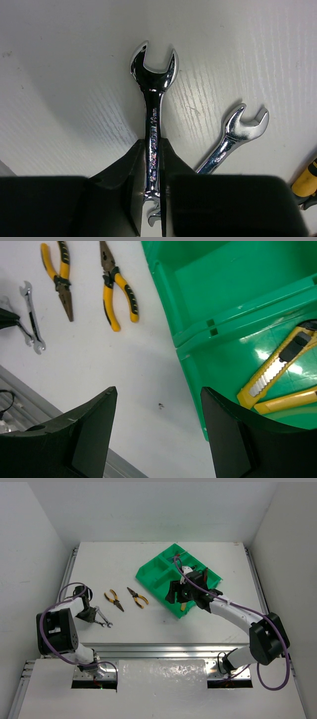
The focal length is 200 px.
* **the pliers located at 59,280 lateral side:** Left.
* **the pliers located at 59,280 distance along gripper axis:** 26 cm.
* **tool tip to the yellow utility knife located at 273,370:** 15 cm.
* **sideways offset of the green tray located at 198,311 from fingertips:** 5 cm to the right.
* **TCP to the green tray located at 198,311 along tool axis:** 14 cm.
